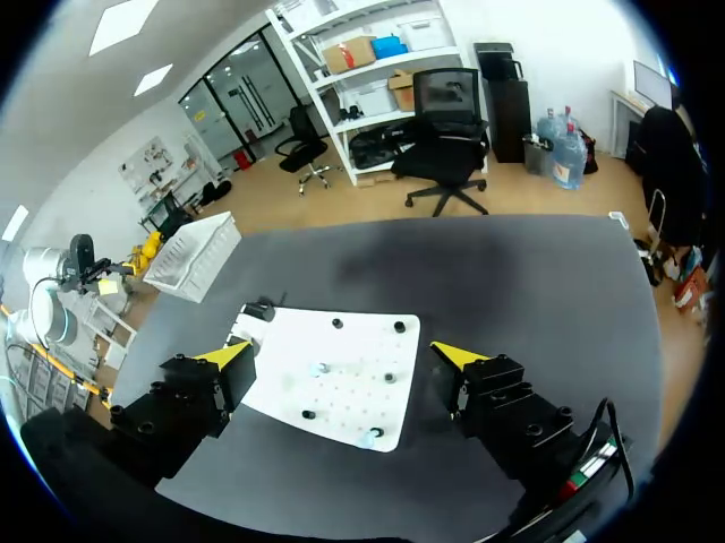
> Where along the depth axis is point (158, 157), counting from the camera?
302.7 cm
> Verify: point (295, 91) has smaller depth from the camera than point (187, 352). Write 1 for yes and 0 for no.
0
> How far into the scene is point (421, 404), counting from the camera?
20.5 cm
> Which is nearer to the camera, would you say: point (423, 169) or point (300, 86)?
point (423, 169)
